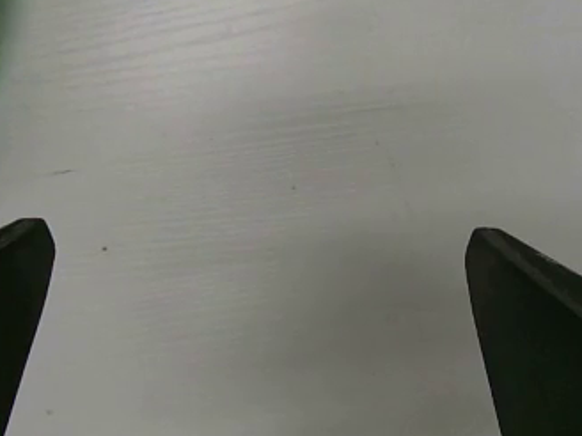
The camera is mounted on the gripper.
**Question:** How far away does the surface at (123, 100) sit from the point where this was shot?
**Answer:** approx. 29.9 centimetres

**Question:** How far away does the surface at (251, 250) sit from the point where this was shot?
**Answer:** approx. 31.3 centimetres

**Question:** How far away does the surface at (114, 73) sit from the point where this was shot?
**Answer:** approx. 29.6 centimetres

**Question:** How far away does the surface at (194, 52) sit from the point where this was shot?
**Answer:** approx. 29.2 centimetres

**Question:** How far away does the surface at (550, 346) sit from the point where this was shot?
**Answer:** approx. 10.4 centimetres

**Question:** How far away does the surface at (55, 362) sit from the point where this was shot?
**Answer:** approx. 33.3 centimetres

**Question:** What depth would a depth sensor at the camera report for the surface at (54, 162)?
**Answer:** approx. 30.8 centimetres

